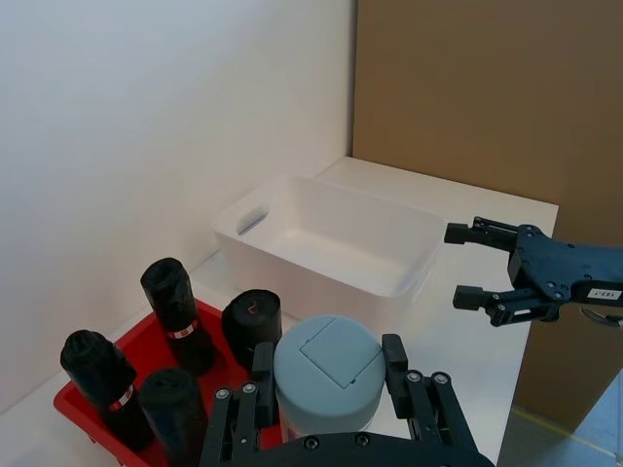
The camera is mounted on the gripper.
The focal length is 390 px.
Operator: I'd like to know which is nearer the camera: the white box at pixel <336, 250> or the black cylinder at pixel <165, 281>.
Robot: The black cylinder, I think.
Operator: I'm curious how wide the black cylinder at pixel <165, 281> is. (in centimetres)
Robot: The black cylinder at pixel <165, 281>: about 3.6 centimetres.
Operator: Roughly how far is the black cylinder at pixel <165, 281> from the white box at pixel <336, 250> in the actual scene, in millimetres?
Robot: Straight line: 343 millimetres.
